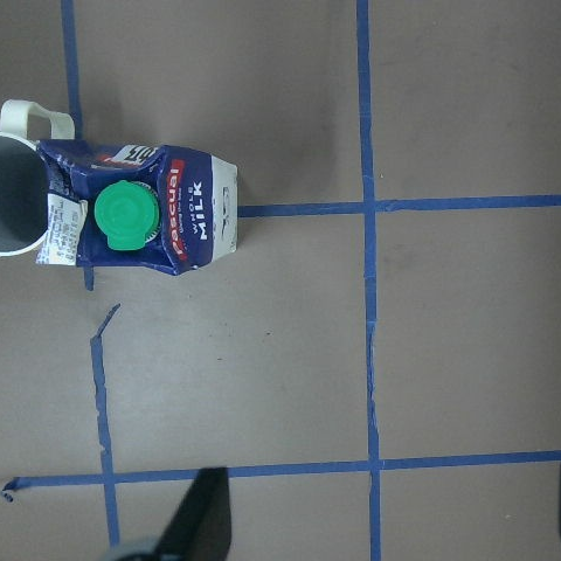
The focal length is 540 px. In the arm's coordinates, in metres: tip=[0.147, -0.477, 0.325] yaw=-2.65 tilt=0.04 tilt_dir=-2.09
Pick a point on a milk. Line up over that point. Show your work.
Milk: pixel (138, 216)
Spot straight below the gripper: (353, 318)
Offset right in the picture ≈ -0.118 m
Offset up in the picture ≈ 0.085 m
Picture right, in the arm's axes = (cos(yaw), sin(yaw)) = (cos(-2.65), sin(-2.65)) = (-0.882, -0.472)
Picture up, in the arm's axes = (-sin(yaw), cos(yaw)) = (0.472, -0.882)
Move = offset right * picture right + offset up * picture up = -0.118 * (-0.882, -0.472) + 0.085 * (0.472, -0.882) = (0.144, -0.019) m
New position = tip + move = (0.147, -0.477) + (0.144, -0.019) = (0.291, -0.496) m
Length of the move = sqrt(0.144^2 + (-0.019)^2) = 0.145 m
Lined up already (within 0.02 m)? 0.145 >= 0.02, so no
